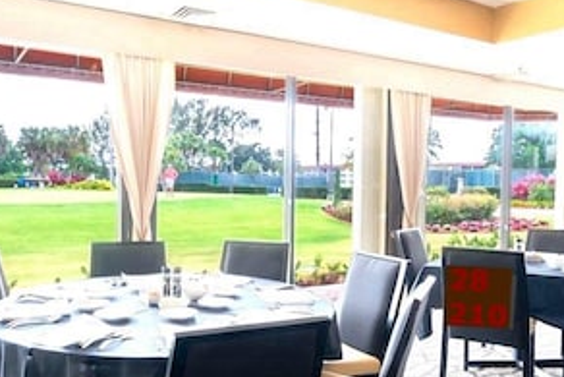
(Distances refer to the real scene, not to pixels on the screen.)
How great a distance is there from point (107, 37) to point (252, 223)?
2.34m

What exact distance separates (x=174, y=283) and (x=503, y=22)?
11.9 feet

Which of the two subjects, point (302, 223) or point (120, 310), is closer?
point (120, 310)

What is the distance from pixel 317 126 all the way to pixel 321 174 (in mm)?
481

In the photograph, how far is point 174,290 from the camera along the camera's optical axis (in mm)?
2739

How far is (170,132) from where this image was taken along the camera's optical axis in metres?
4.73

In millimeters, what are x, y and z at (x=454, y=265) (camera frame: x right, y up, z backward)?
(1084, -490, -3625)

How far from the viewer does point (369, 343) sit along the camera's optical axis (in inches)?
119

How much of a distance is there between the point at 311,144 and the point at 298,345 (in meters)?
3.95

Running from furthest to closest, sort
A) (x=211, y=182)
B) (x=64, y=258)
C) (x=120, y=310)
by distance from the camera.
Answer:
1. (x=64, y=258)
2. (x=211, y=182)
3. (x=120, y=310)

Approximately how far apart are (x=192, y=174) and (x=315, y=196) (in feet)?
4.18

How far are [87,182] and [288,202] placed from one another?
1.80m

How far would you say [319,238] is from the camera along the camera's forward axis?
5899 mm

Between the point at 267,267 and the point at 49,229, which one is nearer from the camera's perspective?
the point at 267,267

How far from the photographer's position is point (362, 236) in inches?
234

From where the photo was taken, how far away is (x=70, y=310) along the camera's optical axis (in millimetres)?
2463

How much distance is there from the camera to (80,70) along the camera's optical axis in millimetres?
4717

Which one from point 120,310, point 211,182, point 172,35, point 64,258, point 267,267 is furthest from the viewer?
point 64,258

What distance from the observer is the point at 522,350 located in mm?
3560

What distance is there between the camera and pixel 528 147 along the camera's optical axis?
771 centimetres

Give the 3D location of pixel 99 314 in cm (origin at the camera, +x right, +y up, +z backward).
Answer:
(-79, -54, -242)

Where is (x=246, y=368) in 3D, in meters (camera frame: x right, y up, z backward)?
(-0.11, -0.53, -1.65)
